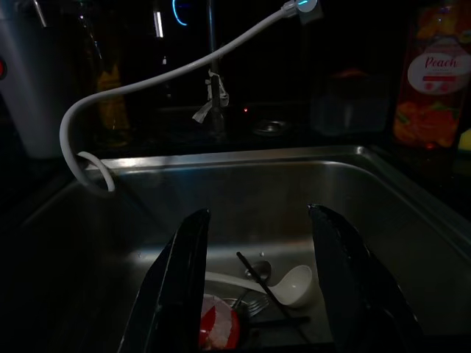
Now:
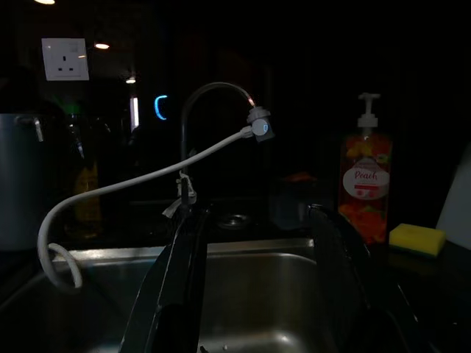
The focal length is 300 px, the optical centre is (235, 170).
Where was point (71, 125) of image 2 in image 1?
[82, 17]
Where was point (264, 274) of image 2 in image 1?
[305, 184]
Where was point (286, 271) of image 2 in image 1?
[329, 180]
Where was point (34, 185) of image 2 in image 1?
[53, 89]
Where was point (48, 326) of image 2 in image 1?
[90, 229]
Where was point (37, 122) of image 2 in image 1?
[35, 3]
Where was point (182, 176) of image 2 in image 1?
[211, 75]
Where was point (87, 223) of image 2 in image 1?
[115, 132]
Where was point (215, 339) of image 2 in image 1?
[251, 246]
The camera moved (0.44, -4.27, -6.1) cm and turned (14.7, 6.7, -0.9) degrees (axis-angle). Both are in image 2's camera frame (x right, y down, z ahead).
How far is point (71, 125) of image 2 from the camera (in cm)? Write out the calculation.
Same point in image 1: (82, 17)
Lens distortion: small
Corrected for the turn = (82, 17) rotated by (-14.7, -6.7, 0.9) degrees = (54, 95)
Disparity in y = 95 - 125 = -30 px
Pixels from centre = 95 - 170 = -75 px
Depth = (focal length * move down - pixels from centre * move ahead) / disparity = (300 * (-4.27) - (-75) * (-6.1)) / (-30) = (-1281 - 457.5) / (-30) = -1738.5 / (-30) = 58.0 cm
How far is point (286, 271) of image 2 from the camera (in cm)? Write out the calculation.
Same point in image 1: (329, 180)
Lens distortion: small
Corrected for the turn = (329, 180) rotated by (-14.7, -6.7, 0.9) degrees = (294, 259)
Disparity in y = 259 - 271 = -12 px
Pixels from centre = 259 - 170 = 89 px
Depth = (focal length * move down - pixels from centre * move ahead) / disparity = (300 * (-4.27) - 89 * (-6.1)) / (-12) = (-1281 - (-542.9)) / (-12) = -738.1 / (-12) = 61.5 cm
